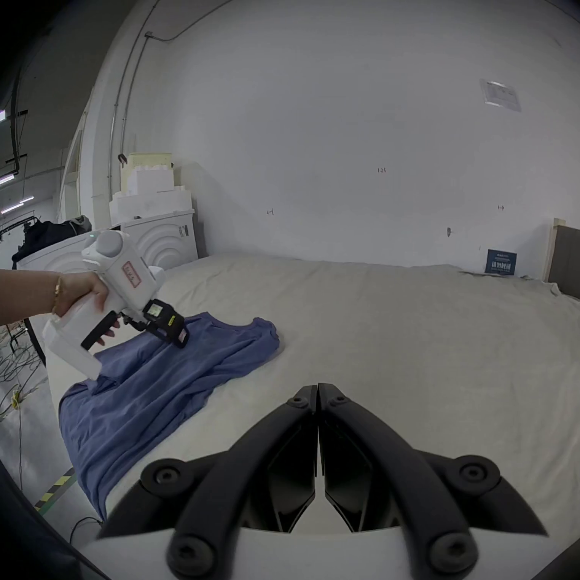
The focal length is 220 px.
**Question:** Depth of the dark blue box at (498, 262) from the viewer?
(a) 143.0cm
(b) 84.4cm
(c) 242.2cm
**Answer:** (b) 84.4cm

